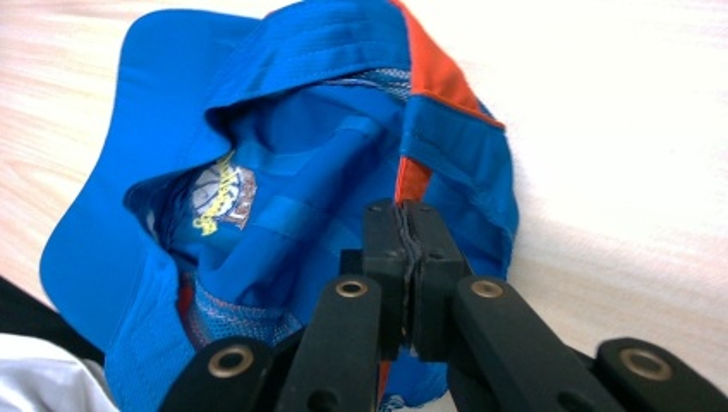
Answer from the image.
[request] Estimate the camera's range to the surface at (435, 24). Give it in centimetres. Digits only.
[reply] 17.9
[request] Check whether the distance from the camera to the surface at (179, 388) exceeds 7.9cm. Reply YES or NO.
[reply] NO
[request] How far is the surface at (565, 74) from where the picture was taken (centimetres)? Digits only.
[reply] 15.2
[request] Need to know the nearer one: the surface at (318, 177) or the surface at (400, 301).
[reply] surface at (400, 301)
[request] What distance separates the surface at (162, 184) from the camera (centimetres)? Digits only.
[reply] 19.9
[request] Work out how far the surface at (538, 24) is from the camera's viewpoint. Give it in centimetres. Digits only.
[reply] 16.2
